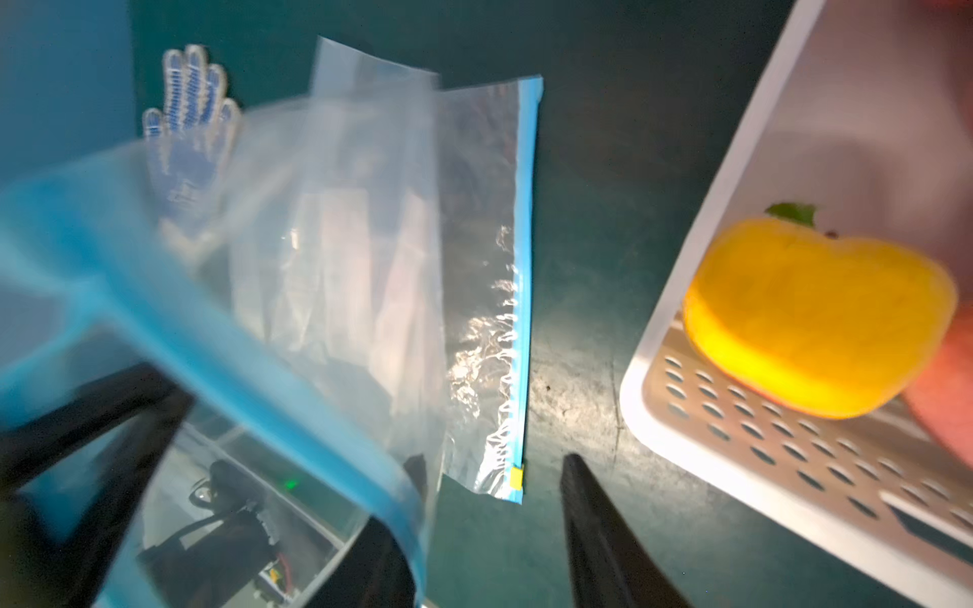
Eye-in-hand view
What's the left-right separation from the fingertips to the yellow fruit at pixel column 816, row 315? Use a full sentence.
The lateral move that lines the hand up with the yellow fruit at pixel column 816, row 315 is 10.7 cm to the right.

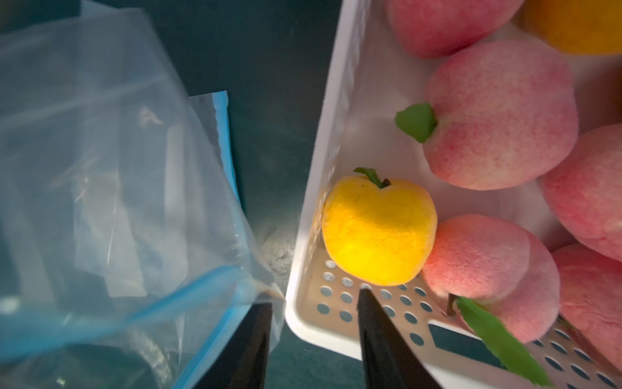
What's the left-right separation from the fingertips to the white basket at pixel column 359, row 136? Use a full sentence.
The lateral move that lines the hand up with the white basket at pixel column 359, row 136 is 3.9 cm to the right.

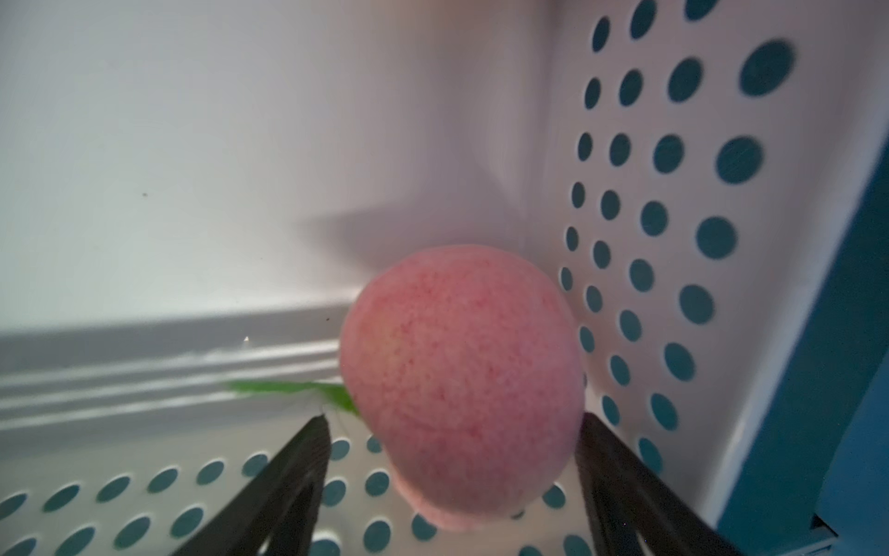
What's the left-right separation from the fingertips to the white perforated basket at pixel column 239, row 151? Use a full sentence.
The lateral move that lines the hand up with the white perforated basket at pixel column 239, row 151 is 6.6 cm to the left.

